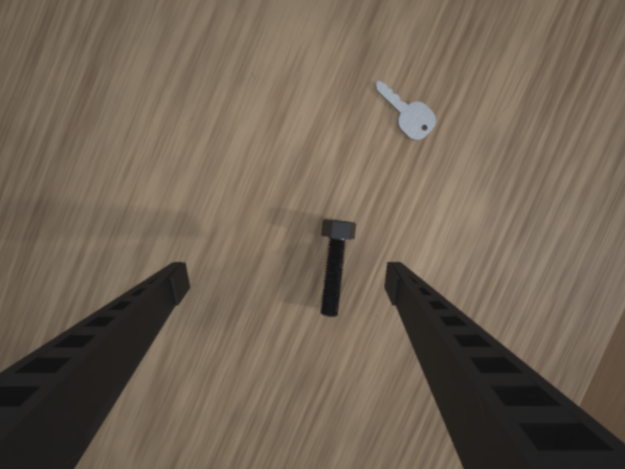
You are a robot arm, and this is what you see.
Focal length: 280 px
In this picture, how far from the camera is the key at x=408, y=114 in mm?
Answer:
Close to 178 millimeters.
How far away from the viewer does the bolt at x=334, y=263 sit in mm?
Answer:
About 170 millimeters from the camera.
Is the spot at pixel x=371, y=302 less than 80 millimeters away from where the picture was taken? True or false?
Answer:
false
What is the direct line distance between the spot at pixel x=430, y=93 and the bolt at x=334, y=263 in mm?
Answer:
approx 128 millimeters
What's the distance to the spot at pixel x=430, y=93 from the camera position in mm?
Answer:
181 millimeters, roughly.
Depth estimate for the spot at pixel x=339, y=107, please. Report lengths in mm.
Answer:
About 178 millimeters.
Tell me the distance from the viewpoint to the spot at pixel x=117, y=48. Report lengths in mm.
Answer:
169 millimeters from the camera.
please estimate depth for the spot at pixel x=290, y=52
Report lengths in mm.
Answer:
174 millimeters from the camera.
